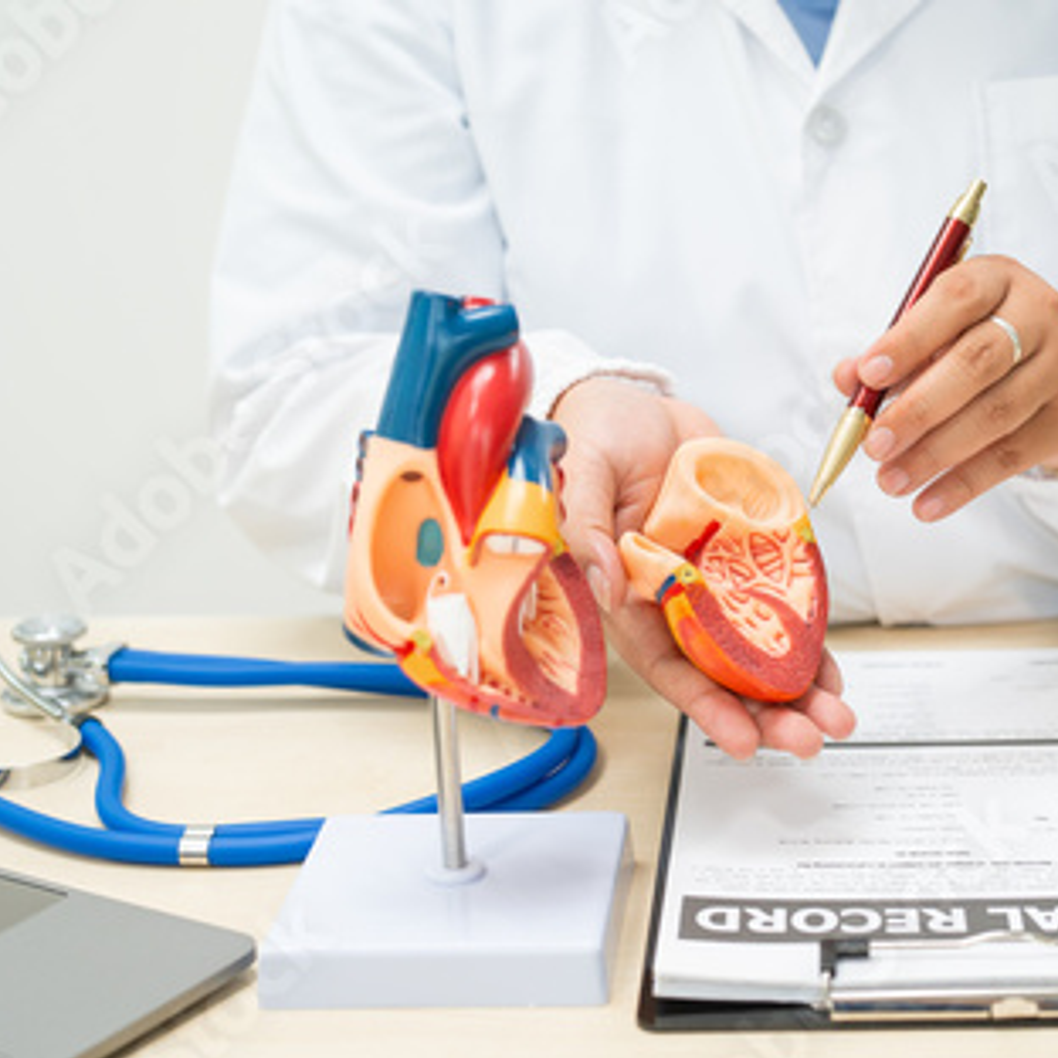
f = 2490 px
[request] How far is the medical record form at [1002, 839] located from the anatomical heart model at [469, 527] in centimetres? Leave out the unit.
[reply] 21.0
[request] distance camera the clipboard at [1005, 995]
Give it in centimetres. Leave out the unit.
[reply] 73.7
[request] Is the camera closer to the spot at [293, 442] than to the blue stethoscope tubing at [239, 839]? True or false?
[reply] False.
